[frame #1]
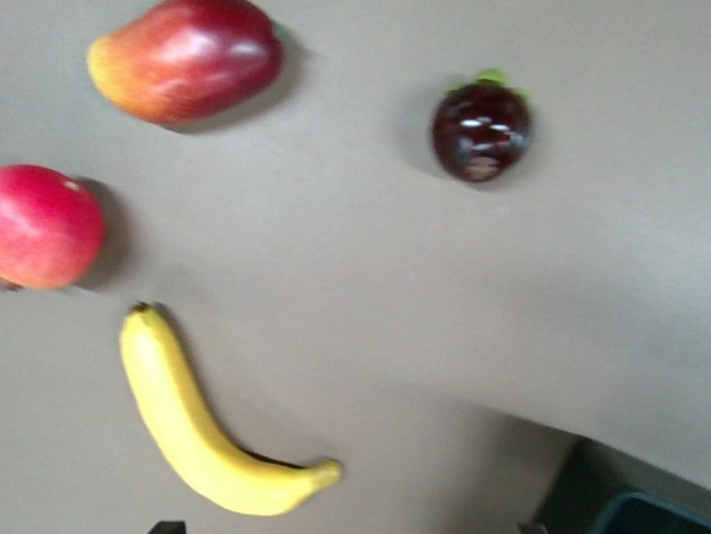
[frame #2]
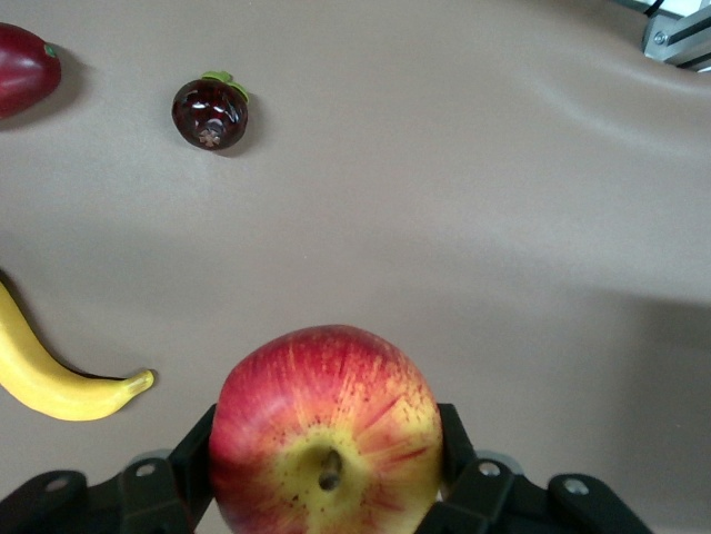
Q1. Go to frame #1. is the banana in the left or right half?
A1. left

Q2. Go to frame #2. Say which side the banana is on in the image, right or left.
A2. left

